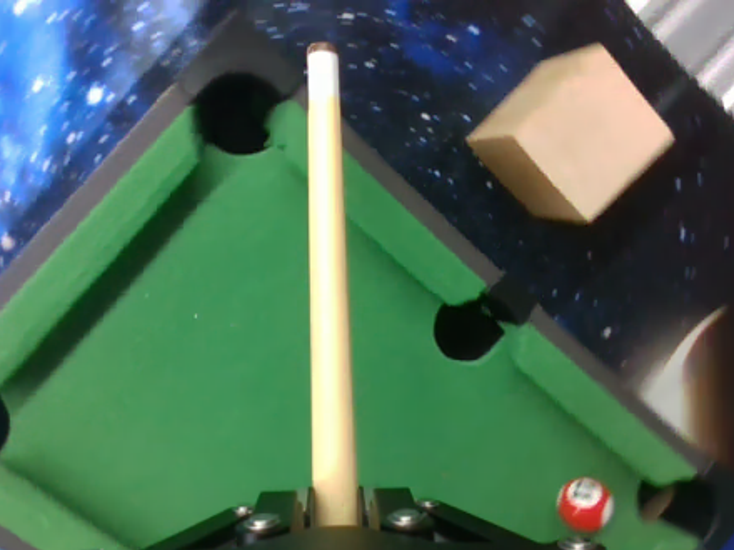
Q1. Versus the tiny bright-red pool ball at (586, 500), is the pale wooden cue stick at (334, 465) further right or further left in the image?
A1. left

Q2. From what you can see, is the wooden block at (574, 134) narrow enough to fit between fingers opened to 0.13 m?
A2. yes

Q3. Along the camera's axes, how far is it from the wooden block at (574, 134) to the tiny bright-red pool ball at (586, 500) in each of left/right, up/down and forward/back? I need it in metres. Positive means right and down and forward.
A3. 0.010, 0.172, 0.016

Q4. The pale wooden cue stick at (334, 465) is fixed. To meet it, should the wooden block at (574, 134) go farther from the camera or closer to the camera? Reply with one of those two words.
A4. closer

